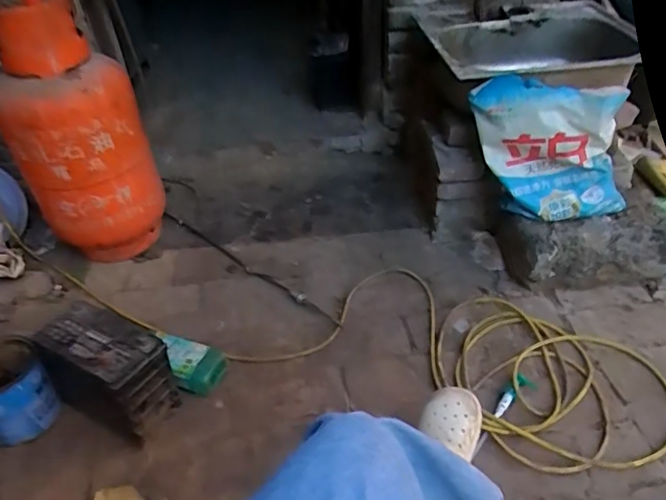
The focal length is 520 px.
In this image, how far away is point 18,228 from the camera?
63.98 inches

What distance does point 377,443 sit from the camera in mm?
508

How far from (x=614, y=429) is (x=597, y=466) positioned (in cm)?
9.4

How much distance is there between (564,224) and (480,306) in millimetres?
267

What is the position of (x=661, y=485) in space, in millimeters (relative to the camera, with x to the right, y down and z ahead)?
(572, 410, 916)

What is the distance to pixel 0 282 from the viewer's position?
1355 millimetres

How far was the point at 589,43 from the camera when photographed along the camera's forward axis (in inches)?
56.73

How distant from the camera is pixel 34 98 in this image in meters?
1.158

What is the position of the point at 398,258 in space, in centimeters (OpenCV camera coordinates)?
(17.8, 2.3, 142.6)

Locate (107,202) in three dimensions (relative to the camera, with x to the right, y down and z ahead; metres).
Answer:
(-0.572, -0.120, 1.330)

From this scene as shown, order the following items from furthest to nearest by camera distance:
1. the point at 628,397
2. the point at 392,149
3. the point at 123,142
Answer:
the point at 392,149 > the point at 123,142 > the point at 628,397

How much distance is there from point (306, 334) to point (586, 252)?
66.3cm

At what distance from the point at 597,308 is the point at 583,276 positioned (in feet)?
0.260

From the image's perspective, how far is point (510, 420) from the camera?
102.9 cm

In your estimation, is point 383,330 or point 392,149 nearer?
point 383,330

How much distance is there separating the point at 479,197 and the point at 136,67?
55.38 inches

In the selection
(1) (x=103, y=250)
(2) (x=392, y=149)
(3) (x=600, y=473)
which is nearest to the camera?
(3) (x=600, y=473)

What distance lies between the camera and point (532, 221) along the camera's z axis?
3.943 ft

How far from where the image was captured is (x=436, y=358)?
115.8 centimetres

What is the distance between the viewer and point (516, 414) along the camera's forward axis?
1044 mm

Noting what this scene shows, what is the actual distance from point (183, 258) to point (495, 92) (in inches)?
36.11

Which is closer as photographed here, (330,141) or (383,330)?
(383,330)

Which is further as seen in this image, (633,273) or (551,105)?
(633,273)
